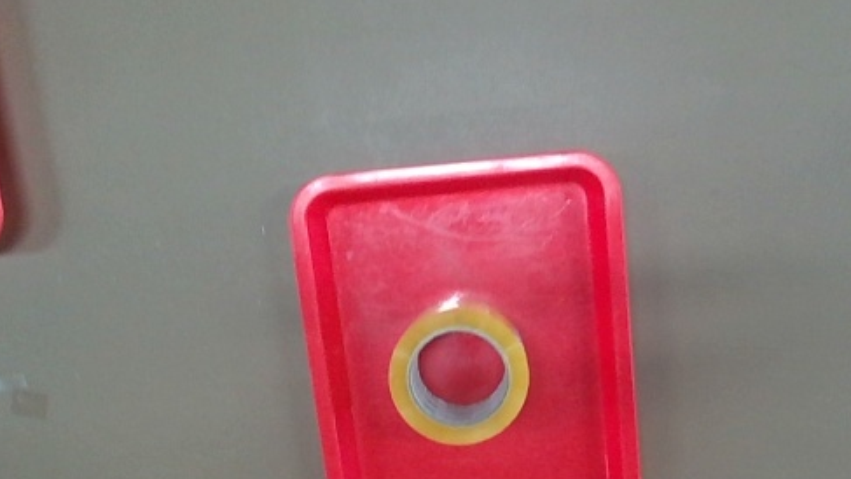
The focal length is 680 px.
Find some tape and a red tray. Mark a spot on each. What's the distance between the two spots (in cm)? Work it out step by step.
Tape: at (455, 423), depth ≈ 54.7 cm
Red tray: at (477, 257), depth ≈ 57.2 cm
Offset across the image ≈ 13.7 cm
Depth offset = 57.2 - 54.7 = 2.5 cm
Total distance = sqrt(offset across the image^2 + depth offset^2) = sqrt(13.7^2 + 2.5^2) = 13.9 cm
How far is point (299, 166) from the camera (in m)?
0.559
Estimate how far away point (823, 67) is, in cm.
55.4
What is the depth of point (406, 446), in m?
0.597
